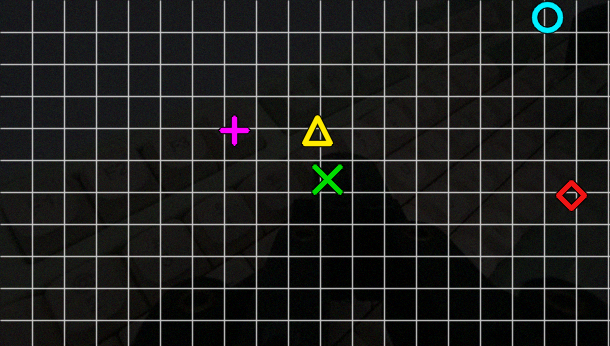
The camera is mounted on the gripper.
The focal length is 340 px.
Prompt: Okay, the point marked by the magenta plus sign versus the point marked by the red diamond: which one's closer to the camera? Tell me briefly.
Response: It's the point marked by the magenta plus sign.

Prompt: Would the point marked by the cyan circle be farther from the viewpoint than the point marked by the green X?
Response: Yes.

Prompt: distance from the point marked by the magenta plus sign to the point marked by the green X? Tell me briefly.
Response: My estimate is 4.1 cm.

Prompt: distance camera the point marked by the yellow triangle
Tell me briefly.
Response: Roughly 12.9 cm.

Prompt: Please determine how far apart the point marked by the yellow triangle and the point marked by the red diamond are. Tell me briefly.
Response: The distance is about 11.3 cm.

